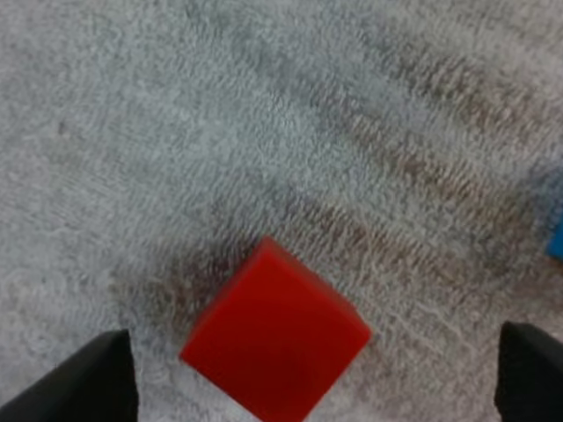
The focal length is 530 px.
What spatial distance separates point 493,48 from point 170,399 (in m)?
0.17

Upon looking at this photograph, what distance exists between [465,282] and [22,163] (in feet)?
0.52

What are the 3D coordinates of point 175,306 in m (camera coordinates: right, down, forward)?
(-0.040, 0.031, 0.190)

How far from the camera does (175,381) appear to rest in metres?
0.19

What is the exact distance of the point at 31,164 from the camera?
18.3 cm

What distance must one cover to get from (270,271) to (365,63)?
0.08 meters

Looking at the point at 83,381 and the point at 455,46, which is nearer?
the point at 83,381

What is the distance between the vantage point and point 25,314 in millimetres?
188

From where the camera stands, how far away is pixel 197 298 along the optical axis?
0.19 metres

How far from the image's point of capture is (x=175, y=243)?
7.39 inches

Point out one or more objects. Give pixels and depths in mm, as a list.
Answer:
- red cube (274, 338): 154 mm

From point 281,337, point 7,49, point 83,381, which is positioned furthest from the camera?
point 7,49

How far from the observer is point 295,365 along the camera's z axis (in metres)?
0.15

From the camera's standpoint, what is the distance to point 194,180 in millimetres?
186

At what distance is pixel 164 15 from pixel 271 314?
4.17 inches

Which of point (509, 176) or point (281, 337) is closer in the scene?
point (281, 337)

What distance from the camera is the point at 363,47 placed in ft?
0.60

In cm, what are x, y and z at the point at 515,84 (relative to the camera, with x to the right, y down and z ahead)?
(7.9, -4.7, 18.8)
